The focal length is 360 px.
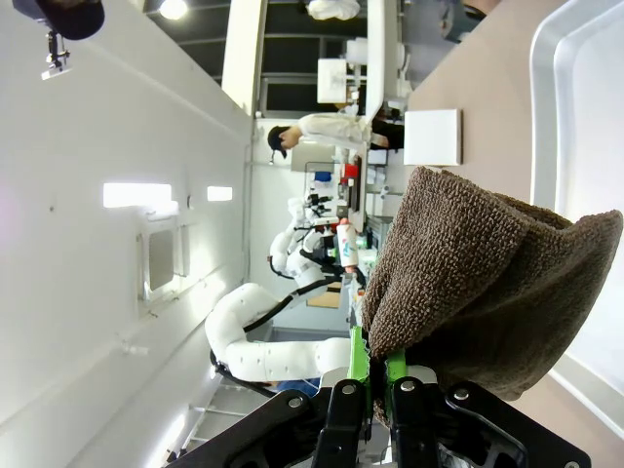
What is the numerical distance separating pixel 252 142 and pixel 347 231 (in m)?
4.592

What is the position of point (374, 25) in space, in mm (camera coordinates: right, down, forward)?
(396, -1269, 1774)

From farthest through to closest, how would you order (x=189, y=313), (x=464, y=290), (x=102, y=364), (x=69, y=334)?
1. (x=189, y=313)
2. (x=102, y=364)
3. (x=69, y=334)
4. (x=464, y=290)

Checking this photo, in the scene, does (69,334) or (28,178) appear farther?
(69,334)

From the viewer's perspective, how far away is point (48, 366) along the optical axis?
4.952 ft

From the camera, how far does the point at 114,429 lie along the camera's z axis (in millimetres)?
2057

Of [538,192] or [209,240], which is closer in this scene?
[538,192]

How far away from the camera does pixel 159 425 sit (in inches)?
106.72

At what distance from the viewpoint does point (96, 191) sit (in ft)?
6.573

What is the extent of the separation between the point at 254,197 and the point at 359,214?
3127mm

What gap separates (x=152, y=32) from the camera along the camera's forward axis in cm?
239.3

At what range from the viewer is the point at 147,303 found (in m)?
2.714

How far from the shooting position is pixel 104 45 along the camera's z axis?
1.839 meters

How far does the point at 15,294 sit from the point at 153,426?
184.9cm

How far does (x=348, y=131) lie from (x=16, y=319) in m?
2.324

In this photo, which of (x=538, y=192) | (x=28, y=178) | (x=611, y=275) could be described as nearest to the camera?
(x=611, y=275)

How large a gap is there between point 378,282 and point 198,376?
403.3 centimetres

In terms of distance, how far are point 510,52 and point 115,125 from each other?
96.43 inches

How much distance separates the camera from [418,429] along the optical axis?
0.250ft

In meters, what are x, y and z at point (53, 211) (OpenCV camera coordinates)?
(-1.392, -0.184, 1.607)

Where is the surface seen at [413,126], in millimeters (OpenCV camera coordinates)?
(205, -226, 635)

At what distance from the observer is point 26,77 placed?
1249 mm

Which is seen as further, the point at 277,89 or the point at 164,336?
the point at 277,89
